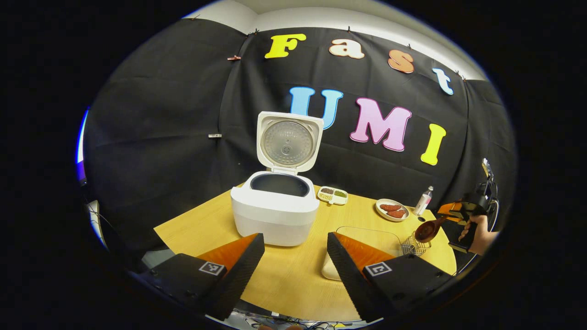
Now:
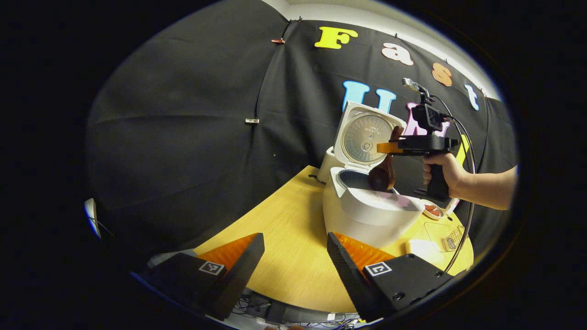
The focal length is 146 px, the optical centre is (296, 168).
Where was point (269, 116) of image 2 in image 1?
[230, 130]
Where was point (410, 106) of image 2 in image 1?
[360, 102]
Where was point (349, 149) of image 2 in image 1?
[271, 154]
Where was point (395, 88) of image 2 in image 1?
[342, 86]
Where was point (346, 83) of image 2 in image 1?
[292, 90]
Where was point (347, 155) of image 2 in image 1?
[271, 160]
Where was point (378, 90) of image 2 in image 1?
[323, 92]
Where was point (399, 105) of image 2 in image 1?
[347, 103]
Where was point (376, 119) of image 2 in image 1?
[290, 124]
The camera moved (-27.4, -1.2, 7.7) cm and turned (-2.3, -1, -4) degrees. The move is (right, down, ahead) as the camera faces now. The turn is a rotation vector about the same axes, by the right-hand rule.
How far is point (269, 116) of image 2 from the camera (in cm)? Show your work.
Same point in image 1: (230, 130)
Lens distortion: too large to triangulate
Depth by eye ≈ 86.9 cm
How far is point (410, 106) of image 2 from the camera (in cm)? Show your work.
Same point in image 1: (360, 102)
Lens distortion: too large to triangulate
Depth by eye ≈ 61.3 cm
